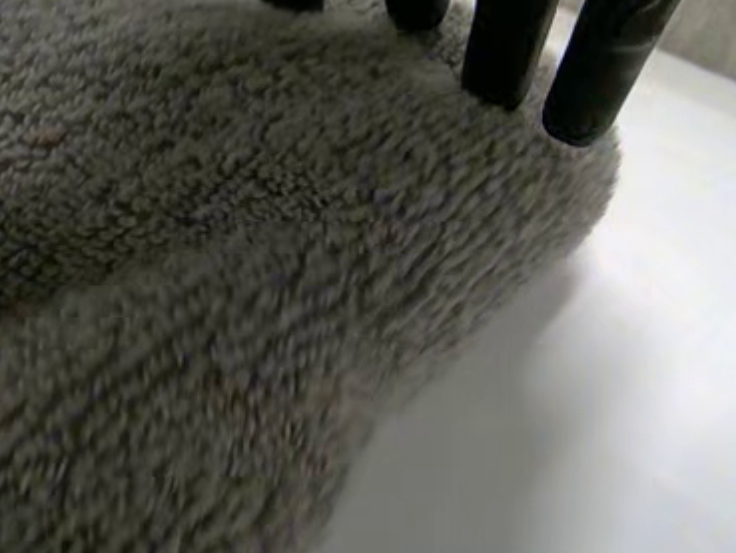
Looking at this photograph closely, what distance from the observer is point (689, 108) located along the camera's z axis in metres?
0.562

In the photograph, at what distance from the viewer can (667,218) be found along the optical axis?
442 millimetres

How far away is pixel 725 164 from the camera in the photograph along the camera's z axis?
509 millimetres

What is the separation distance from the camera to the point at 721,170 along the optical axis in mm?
500
